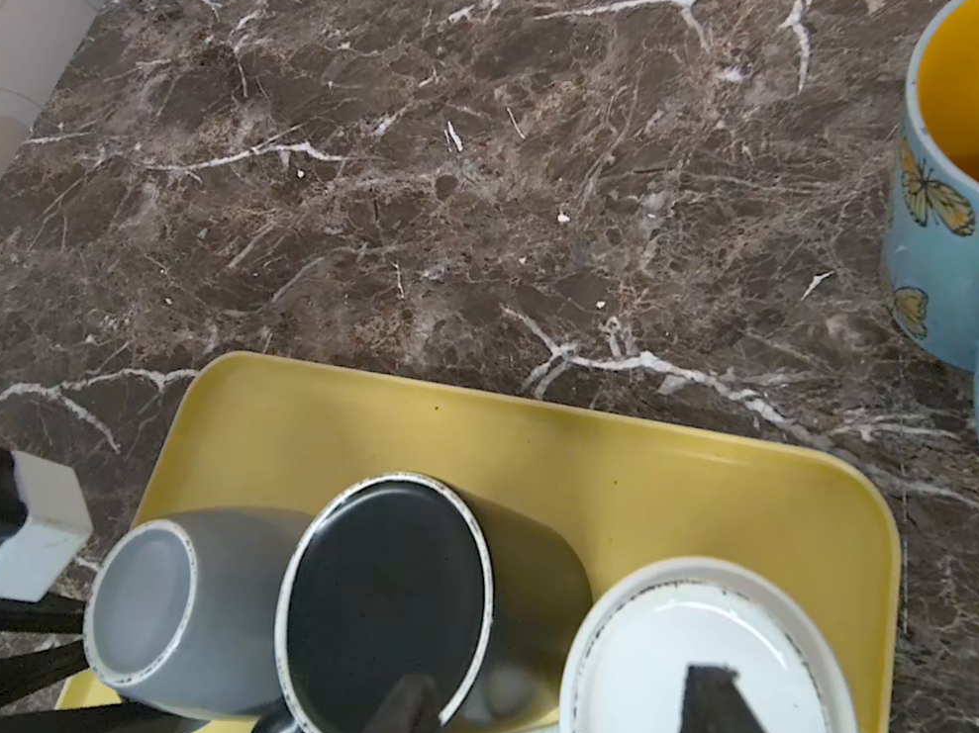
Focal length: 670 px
Q1. From the wrist camera, does the tilted grey mug at (190,612) show up left or right of the gripper?
A1. left

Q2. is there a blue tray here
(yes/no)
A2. No.

Q3. If the gripper moves 0.07 m in the direction it points, is it still short of the tray at (641,459), or not? (yes/no)
A3. Yes.

